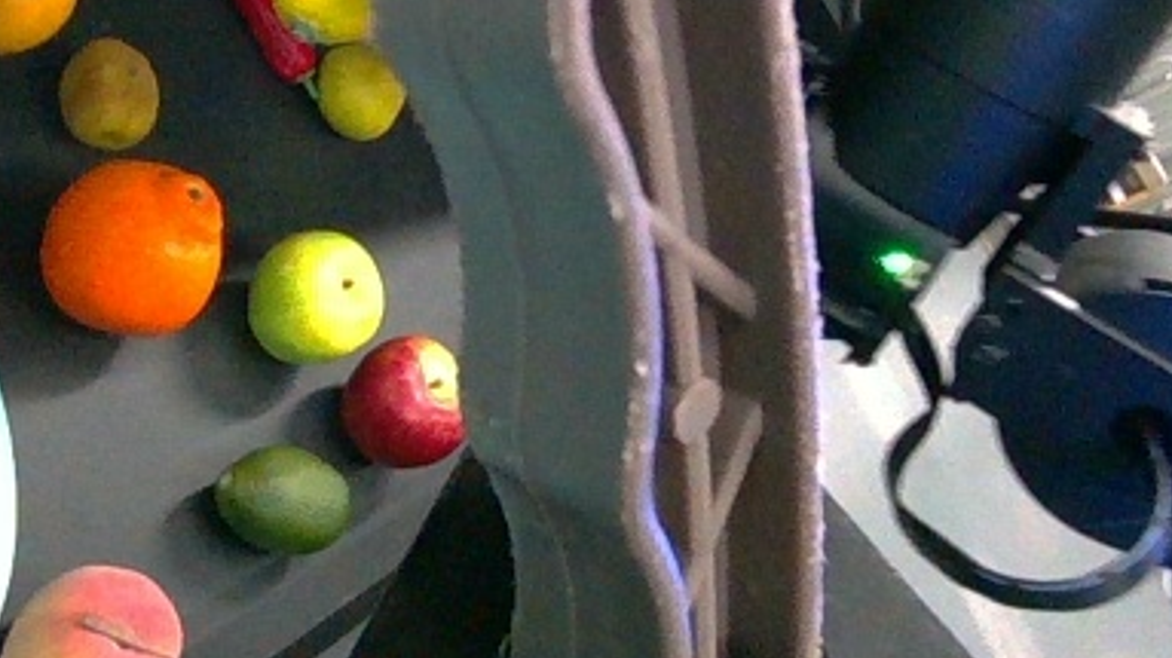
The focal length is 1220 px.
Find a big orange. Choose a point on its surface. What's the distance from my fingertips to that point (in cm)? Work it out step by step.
Where the fingertips would meet: at (606, 413), depth ≈ 10.2 cm
Big orange: at (130, 249), depth ≈ 61.1 cm
Ahead = object depth - fingertip depth = 61.1 - 10.2 = 50.9 cm
Right of the fingertips ≈ -19.4 cm
Down from the fingertips ≈ 2.5 cm
Distance = sqrt(ahead^2 + right^2 + down^2) = sqrt(50.9^2 + (-19.4)^2 + 2.5^2) = 54.5 cm
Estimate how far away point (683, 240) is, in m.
0.064
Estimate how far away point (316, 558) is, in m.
0.689
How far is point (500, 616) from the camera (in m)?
0.070
